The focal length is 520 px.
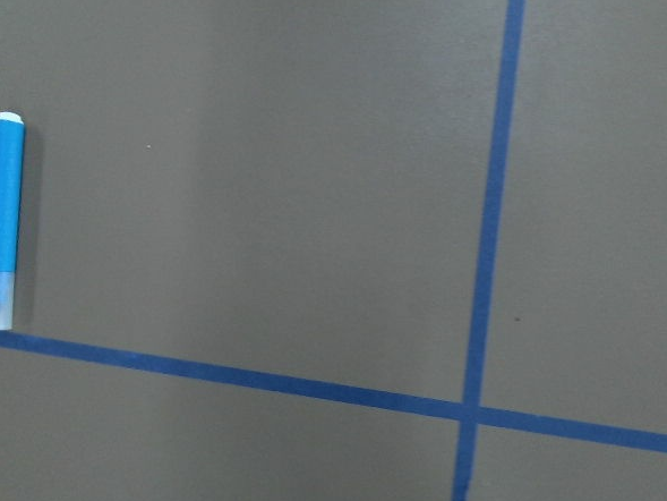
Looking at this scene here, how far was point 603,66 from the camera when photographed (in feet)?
1.002

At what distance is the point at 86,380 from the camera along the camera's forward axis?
0.323m

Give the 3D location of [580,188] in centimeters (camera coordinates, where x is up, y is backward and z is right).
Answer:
(3.6, -30.2, 14.4)

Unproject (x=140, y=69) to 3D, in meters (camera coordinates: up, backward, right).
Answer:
(0.114, -0.332, -0.122)

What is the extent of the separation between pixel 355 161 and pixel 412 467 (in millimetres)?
183

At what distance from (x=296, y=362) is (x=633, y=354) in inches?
7.63

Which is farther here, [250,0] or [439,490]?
[250,0]

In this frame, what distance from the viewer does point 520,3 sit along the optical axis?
1.022ft

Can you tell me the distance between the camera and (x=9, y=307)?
32.6 cm

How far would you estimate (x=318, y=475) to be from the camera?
1.005 ft

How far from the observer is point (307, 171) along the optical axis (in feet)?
1.043

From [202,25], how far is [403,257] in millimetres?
193

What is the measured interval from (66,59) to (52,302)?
0.508ft

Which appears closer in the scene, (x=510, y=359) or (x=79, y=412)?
(x=510, y=359)

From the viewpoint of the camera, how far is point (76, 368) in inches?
12.76

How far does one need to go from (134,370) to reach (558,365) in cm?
25.2

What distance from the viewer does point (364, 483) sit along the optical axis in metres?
0.304

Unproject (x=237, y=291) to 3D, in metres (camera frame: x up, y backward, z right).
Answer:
(-0.025, -0.317, -0.058)

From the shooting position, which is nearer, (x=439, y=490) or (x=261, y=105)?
(x=439, y=490)

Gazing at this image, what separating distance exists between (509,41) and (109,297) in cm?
28.8

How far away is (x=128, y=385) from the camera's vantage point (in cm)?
32.0
